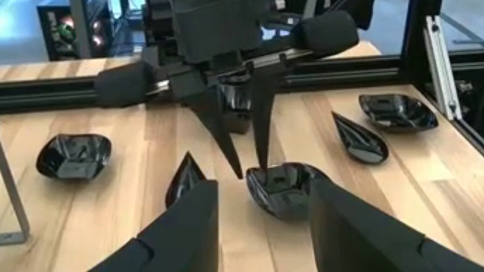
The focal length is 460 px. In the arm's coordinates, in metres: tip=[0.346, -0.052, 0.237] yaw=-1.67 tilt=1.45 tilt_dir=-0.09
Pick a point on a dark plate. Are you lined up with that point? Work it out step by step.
Dark plate: pixel (282, 189)
Going straight down, the gripper lands: below the picture
Gap right in the picture ≈ 0.030 m
Gap up in the picture ≈ 0.296 m
Picture right, in the arm's axes = (cos(yaw), sin(yaw)) = (cos(-1.67), sin(-1.67)) = (-0.099, -0.995)
Picture up, in the arm's axes = (-sin(yaw), cos(yaw)) = (0.995, -0.099)
Move = gap right × picture right + gap up × picture up = 0.030 × (-0.099, -0.995) + 0.296 × (0.995, -0.099) = (0.292, -0.059) m
New position = tip + move = (0.346, -0.052) + (0.292, -0.059) = (0.638, -0.111) m
Length of the move = √(0.292² + (-0.059)²) = 0.298 m
Lined up (within 0.02 m)? 0.298 ≥ 0.02, so no
